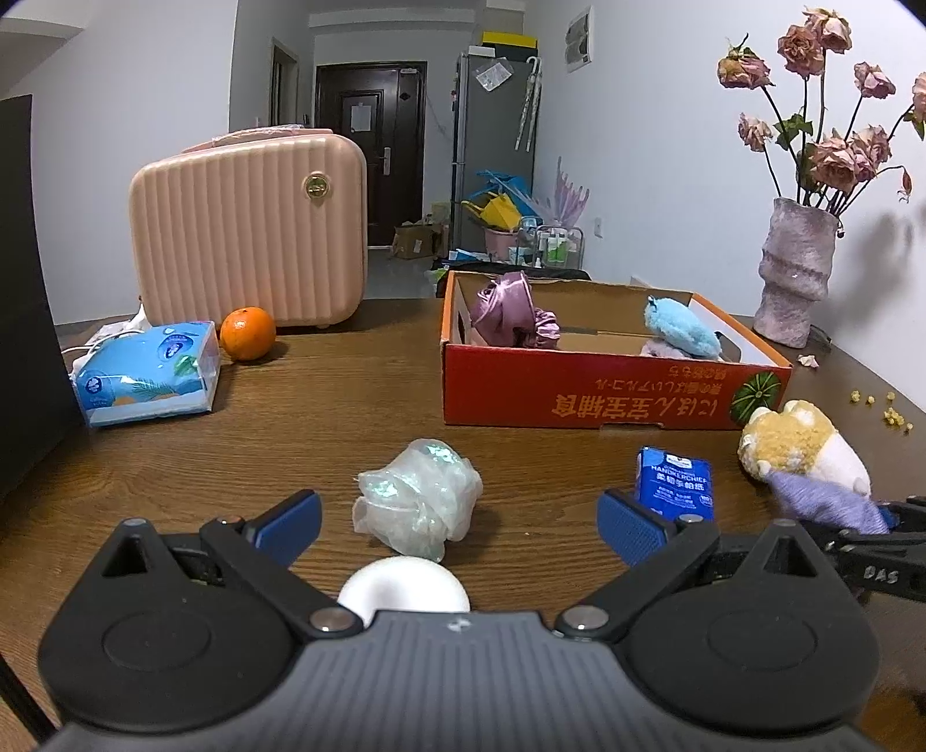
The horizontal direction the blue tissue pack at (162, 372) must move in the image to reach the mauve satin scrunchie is right.
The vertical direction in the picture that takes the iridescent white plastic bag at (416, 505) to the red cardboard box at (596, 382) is up.
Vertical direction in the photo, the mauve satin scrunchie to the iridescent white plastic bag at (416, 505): down.
